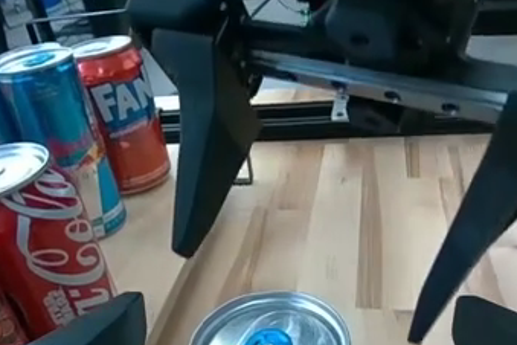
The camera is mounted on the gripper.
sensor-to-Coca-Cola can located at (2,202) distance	19.5 cm
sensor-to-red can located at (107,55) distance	37.4 cm
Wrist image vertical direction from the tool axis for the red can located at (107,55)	up
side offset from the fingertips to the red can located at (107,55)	left by 12.4 cm
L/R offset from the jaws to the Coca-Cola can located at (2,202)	left by 11.1 cm
